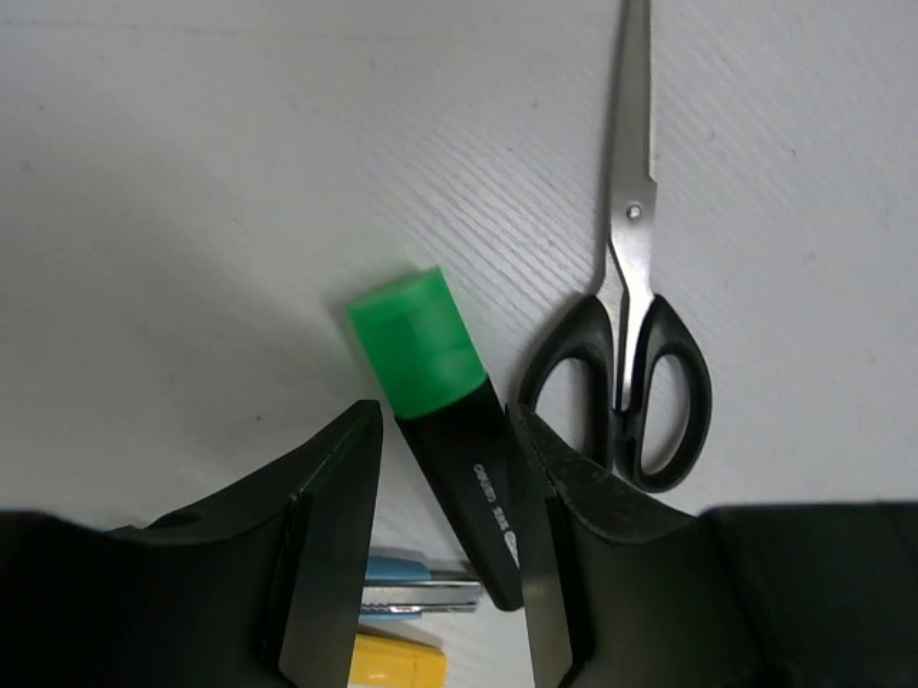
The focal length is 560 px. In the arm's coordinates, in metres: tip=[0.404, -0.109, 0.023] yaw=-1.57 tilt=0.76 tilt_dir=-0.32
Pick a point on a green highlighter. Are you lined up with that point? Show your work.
Green highlighter: at (409, 326)
Spot straight below the gripper: (441, 413)
Offset right in the image: about -0.009 m
Offset up in the image: about 0.025 m
Image right, in the arm's axes = (cos(yaw), sin(yaw)) = (cos(-1.57), sin(-1.57)) = (0.001, -1.000)
Image up, in the arm's axes = (-sin(yaw), cos(yaw)) = (1.000, 0.001)
Move = offset right * image right + offset up * image up = -0.009 * (0.001, -1.000) + 0.025 * (1.000, 0.001) = (0.025, 0.009) m
New position = tip + move = (0.404, -0.109) + (0.025, 0.009) = (0.429, -0.100) m
Length of the move = sqrt(0.025^2 + 0.009^2) = 0.027 m
Lined up (within 0.02 m)? 0.027 >= 0.02, so no
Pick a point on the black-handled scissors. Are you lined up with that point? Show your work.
Black-handled scissors: at (620, 336)
Spot straight below the gripper: (441, 413)
Offset right in the image: about 0.055 m
Offset up in the image: about 0.018 m
Image right, in the arm's axes = (cos(yaw), sin(yaw)) = (cos(-1.57), sin(-1.57)) = (0.001, -1.000)
Image up, in the arm's axes = (-sin(yaw), cos(yaw)) = (1.000, 0.001)
Move = offset right * image right + offset up * image up = 0.055 * (0.001, -1.000) + 0.018 * (1.000, 0.001) = (0.018, -0.055) m
New position = tip + move = (0.404, -0.109) + (0.018, -0.055) = (0.422, -0.164) m
Length of the move = sqrt(0.018^2 + (-0.055)^2) = 0.058 m
Lined up (within 0.02 m)? 0.058 >= 0.02, so no
